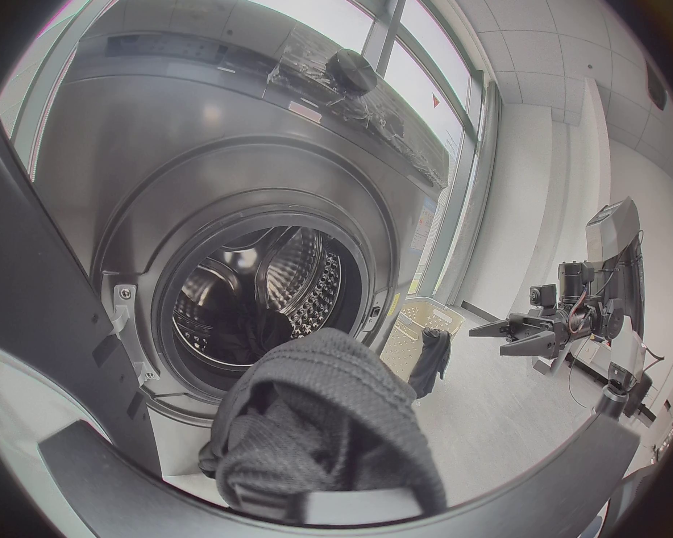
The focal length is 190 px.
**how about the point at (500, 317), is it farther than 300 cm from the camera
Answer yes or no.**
no

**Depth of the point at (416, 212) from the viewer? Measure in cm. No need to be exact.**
32 cm

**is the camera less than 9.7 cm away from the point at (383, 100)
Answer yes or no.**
no

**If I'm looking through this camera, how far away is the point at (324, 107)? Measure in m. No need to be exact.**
0.16 m

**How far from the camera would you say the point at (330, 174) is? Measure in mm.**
202 mm

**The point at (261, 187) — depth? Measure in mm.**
167 mm

